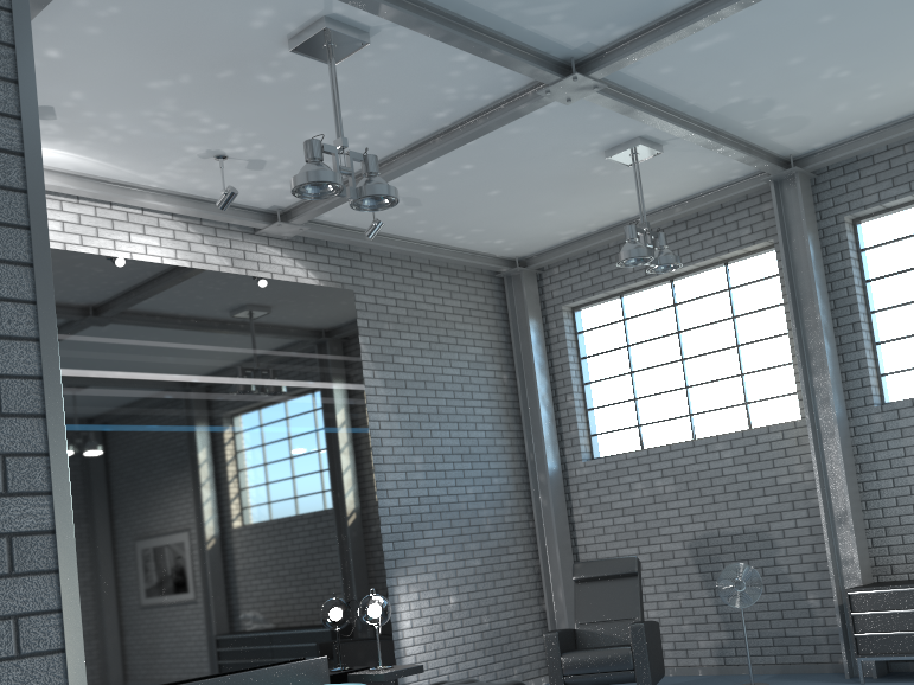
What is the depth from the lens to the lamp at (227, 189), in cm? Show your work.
Edges: (221, 152), (224, 210)
Physical span across the view ≈ 37.9 cm
Span in pixels = √((224 − 221)² + (210 − 152)²) = 58 px
Focal length ≈ 1050 px
Depth = focal length × physical span ÷ span in pixels = 1050 × 37.9 ÷ 58 = 686.1 cm
